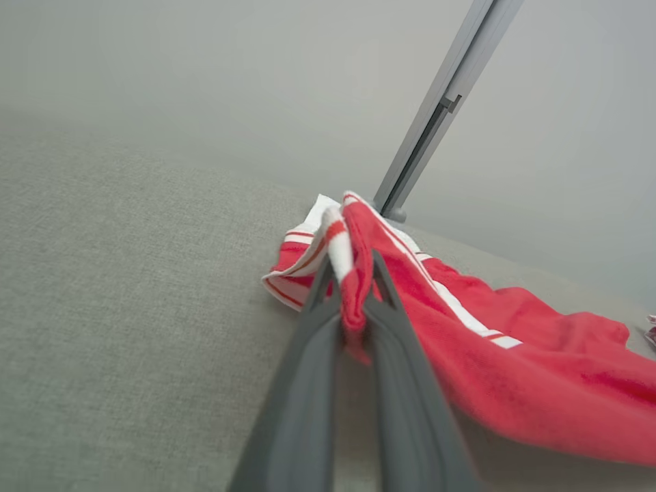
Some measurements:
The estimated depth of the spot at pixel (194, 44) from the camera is 54.7 cm.
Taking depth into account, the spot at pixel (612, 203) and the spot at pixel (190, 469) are 93.6 cm apart.
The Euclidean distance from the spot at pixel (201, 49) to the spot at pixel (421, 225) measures 54.8 cm.
